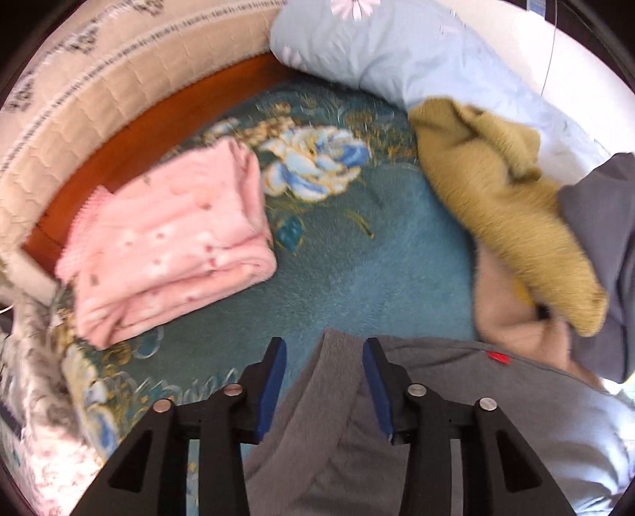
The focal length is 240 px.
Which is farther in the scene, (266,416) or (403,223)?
(403,223)

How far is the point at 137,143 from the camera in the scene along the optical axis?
37.4cm

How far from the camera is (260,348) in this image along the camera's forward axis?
208 millimetres

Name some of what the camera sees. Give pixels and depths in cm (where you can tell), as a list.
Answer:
- light blue pillow [388,52]
- small red tag [499,358]: 16.0 cm
- folded pink cloth [171,246]: 19.8 cm
- dark grey cloth [603,238]
- yellow sweater [499,214]: 17.1 cm
- tan cloth [511,318]: 16.9 cm

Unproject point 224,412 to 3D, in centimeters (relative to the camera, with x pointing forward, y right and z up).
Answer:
(6.5, -3.1, -4.3)

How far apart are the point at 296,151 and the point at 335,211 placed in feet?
0.487

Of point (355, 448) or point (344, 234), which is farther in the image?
point (344, 234)

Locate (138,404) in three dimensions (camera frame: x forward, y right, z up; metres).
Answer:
(0.182, -0.199, -0.137)

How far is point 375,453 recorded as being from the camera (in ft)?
0.487

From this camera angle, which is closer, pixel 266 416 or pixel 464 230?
pixel 266 416

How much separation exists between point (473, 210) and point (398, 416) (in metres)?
0.205

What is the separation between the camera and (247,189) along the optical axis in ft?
0.821

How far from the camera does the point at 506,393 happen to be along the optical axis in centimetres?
14.8

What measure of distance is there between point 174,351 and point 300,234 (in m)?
0.187

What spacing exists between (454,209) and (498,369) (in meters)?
0.163

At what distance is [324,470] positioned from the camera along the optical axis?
146mm

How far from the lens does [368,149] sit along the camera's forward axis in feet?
1.080

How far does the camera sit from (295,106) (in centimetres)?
42.1
